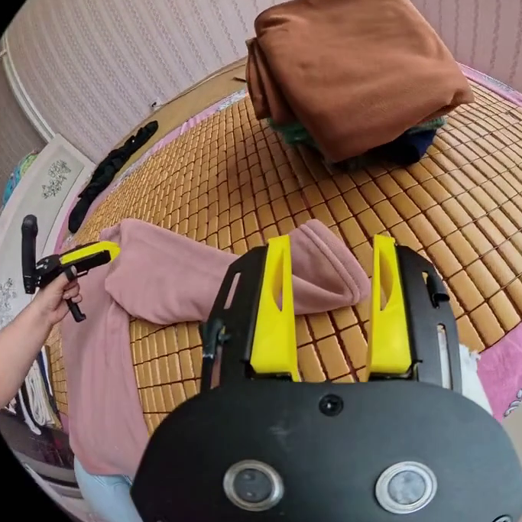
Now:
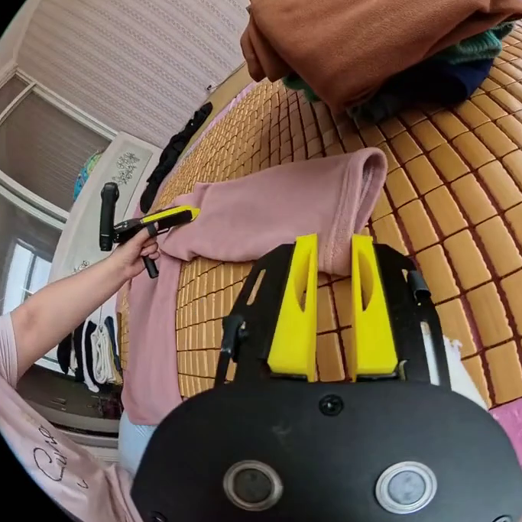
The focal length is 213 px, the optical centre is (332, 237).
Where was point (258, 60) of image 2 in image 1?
[267, 102]
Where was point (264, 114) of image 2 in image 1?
[226, 145]
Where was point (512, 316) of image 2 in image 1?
[461, 299]
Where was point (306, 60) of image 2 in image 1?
[317, 117]
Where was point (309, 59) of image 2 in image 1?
[321, 117]
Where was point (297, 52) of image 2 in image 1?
[310, 108]
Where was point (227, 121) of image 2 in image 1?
[179, 145]
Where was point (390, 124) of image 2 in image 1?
[358, 174]
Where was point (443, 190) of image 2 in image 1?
[403, 225]
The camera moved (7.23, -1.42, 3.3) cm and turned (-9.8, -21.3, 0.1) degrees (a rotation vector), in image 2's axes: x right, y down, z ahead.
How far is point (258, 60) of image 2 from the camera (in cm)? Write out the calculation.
In image 1: (267, 102)
Lens distortion: too large to triangulate
Depth ~ 15.9 cm
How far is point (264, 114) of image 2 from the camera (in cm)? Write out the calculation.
In image 1: (226, 145)
Lens distortion: too large to triangulate
Depth ~ 40.0 cm
